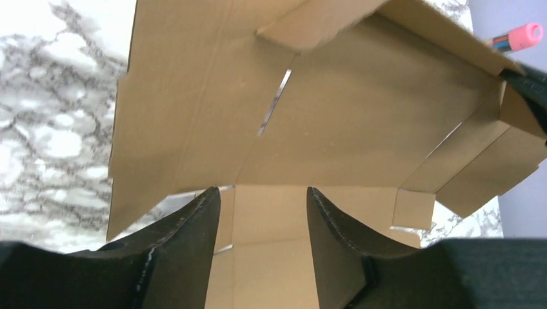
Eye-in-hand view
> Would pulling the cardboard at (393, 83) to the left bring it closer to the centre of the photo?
yes
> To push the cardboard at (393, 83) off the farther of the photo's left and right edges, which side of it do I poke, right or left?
right
